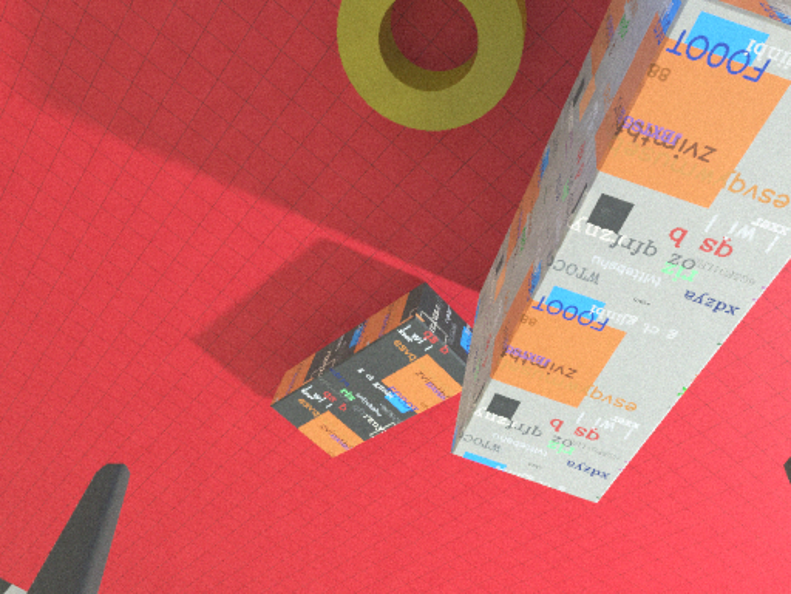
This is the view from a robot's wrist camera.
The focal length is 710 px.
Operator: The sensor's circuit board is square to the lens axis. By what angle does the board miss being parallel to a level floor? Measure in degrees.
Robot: 39°
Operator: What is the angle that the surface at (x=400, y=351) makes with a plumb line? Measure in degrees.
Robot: 90°
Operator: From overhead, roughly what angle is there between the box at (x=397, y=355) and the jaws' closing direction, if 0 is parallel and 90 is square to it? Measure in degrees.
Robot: 43°
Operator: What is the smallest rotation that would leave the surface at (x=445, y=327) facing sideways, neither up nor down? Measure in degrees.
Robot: 0°
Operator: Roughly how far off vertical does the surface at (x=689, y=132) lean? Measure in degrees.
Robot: 90°
